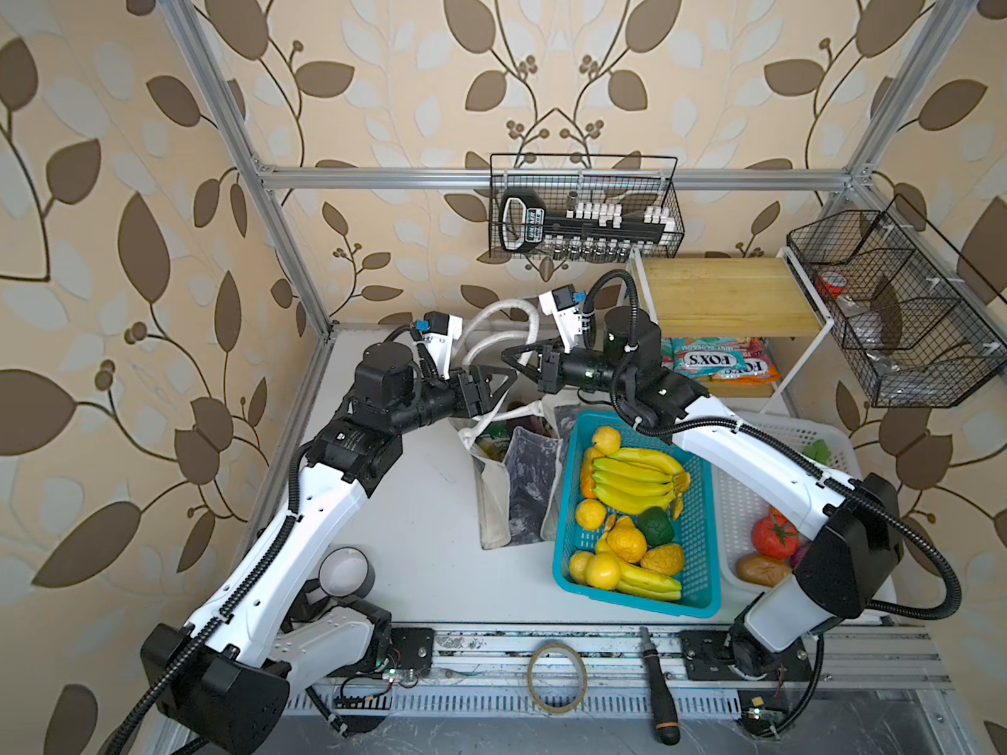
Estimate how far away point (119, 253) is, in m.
0.639
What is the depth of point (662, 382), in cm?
60.4
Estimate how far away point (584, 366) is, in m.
0.637
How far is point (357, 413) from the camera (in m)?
0.544
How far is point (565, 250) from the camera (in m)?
0.895
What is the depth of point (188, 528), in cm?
77.9
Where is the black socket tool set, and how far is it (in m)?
(590, 231), 0.849 m
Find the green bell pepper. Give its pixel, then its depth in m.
(655, 522), 0.833 m
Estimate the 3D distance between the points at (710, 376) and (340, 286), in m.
0.896
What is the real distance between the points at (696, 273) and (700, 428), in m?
0.423
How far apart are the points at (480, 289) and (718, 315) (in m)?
0.595
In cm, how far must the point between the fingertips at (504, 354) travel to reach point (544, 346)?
7.9
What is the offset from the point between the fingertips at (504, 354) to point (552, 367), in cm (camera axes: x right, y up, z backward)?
6.8, -2.0, 7.5
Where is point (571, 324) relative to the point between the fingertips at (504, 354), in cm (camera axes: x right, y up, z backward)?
9.5, 4.0, 5.5
